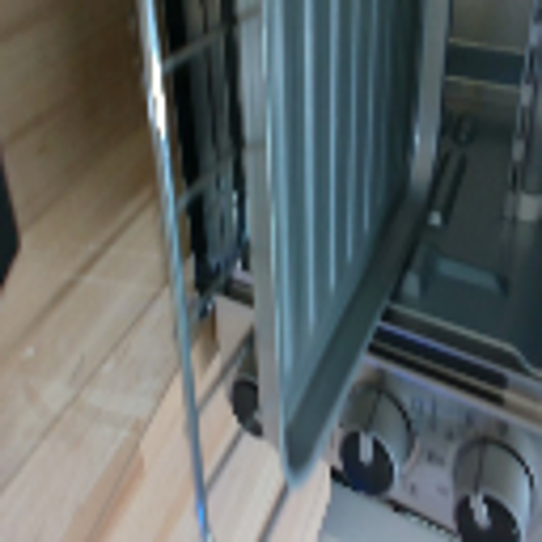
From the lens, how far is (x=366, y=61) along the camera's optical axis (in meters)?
0.209

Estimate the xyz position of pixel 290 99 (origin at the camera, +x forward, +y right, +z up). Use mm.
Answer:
(150, 5, 37)

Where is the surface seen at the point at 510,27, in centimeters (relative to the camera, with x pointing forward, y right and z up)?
(39.9, 18.0, 13.7)

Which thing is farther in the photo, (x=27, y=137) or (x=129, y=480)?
(x=129, y=480)

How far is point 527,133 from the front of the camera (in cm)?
29.2

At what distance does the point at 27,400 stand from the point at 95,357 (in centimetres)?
3.7

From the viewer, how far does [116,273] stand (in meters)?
0.241

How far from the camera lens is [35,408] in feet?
0.687

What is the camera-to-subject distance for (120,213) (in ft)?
0.778

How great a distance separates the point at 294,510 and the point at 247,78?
1.676 ft

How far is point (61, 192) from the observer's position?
0.204 metres

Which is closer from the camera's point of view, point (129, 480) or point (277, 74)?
point (277, 74)

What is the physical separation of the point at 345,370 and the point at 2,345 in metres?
0.130

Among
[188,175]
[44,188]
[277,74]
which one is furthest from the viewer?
[188,175]

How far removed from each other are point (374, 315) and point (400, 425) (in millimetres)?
48

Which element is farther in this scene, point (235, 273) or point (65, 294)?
point (235, 273)

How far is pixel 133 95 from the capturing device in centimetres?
23.2

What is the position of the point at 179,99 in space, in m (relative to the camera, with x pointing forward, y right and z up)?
(0.258, -0.045, 0.063)

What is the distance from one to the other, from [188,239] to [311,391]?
11.4 centimetres

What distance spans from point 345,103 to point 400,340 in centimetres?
10.1

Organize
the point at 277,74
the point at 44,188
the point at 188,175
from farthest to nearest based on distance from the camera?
the point at 188,175 > the point at 44,188 > the point at 277,74

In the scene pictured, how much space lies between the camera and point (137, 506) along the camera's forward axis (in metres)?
0.294

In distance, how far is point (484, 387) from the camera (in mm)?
238
